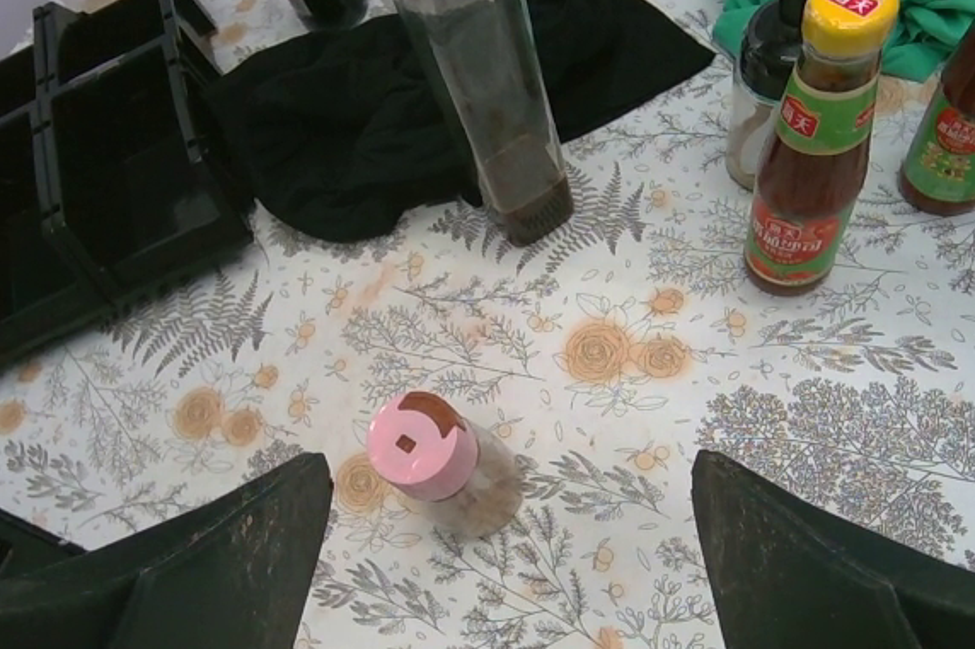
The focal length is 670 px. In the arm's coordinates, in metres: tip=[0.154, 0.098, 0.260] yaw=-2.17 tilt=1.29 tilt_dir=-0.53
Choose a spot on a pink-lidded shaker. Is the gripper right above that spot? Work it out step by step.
Pink-lidded shaker: at (455, 474)
Spot straight below the gripper: (619, 587)
Gap right in the picture ≈ -0.067 m
Gap up in the picture ≈ 0.044 m
Picture right, in the arm's axes = (cos(yaw), sin(yaw)) = (cos(-2.17), sin(-2.17)) = (-0.564, -0.826)
Picture up, in the arm's axes = (-sin(yaw), cos(yaw)) = (0.826, -0.564)
Move = gap right × picture right + gap up × picture up = -0.067 × (-0.564, -0.826) + 0.044 × (0.826, -0.564) = (0.074, 0.031) m
Goal = tip + move = (0.154, 0.098) + (0.074, 0.031) = (0.228, 0.129) m
Length of the move = √(0.074² + 0.031²) = 0.080 m
Lined up (within 0.02 m)? 0.080 ≥ 0.02, so no
